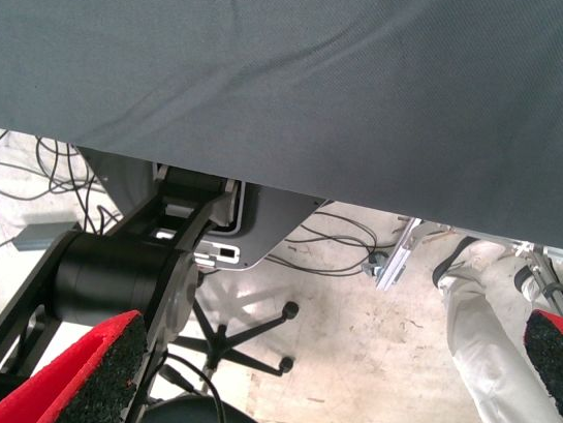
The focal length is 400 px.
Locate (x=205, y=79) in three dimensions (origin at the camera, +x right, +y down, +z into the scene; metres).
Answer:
(-0.037, -0.064, 0.198)

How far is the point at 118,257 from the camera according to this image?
52.1cm

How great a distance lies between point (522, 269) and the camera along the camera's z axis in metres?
1.343

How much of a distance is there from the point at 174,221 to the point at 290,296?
0.893 meters

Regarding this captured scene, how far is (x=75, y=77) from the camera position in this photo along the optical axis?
20.4cm

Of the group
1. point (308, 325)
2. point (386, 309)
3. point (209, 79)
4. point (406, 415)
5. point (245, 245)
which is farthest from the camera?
point (406, 415)

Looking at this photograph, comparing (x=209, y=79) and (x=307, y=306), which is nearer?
(x=209, y=79)

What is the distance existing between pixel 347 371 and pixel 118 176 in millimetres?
1446

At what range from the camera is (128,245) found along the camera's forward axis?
54.3 centimetres

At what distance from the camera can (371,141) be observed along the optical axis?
206 mm

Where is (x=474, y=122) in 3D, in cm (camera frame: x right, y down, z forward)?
(9.5, -4.4, 19.3)

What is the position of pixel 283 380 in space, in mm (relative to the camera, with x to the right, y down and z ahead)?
(11, 855, 1979)

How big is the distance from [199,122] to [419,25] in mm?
114

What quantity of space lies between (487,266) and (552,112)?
138.7 cm

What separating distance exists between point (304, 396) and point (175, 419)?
3.423 feet

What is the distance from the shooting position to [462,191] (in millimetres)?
216

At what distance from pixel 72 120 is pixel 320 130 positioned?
0.132 metres

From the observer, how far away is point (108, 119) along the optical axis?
216mm

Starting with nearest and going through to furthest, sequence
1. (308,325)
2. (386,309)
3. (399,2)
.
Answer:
(399,2) → (386,309) → (308,325)

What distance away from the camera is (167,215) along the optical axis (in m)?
0.846

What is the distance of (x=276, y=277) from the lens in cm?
157.4

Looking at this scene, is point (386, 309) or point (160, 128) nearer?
point (160, 128)
